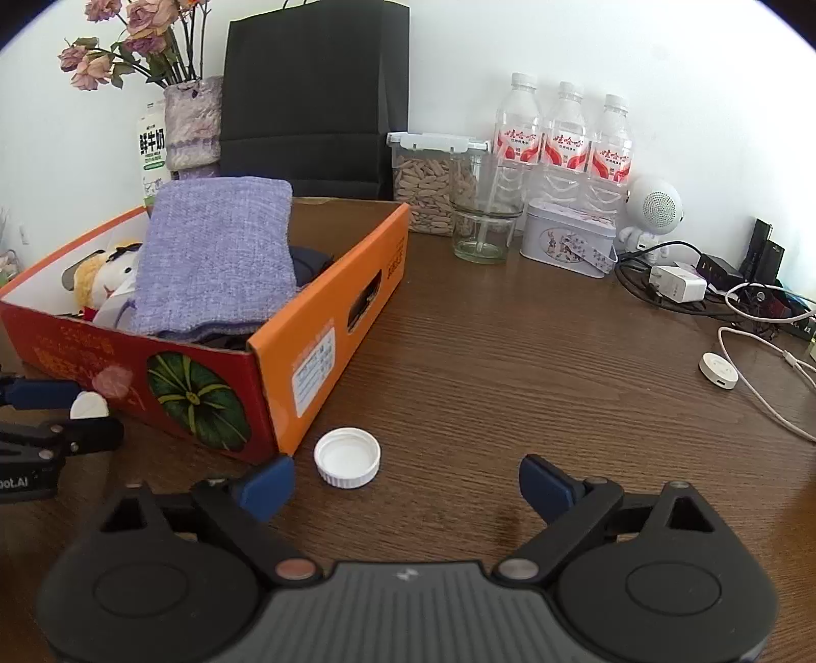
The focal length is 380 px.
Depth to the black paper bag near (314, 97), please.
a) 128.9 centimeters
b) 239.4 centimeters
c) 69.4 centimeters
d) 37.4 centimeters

d

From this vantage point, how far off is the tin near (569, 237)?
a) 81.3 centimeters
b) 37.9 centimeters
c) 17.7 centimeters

b

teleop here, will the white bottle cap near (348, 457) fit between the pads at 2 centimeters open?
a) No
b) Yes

a

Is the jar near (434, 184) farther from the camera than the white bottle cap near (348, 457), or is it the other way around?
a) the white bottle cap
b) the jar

b

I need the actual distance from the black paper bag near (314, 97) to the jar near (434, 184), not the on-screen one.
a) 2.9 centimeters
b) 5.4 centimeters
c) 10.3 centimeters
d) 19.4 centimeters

d

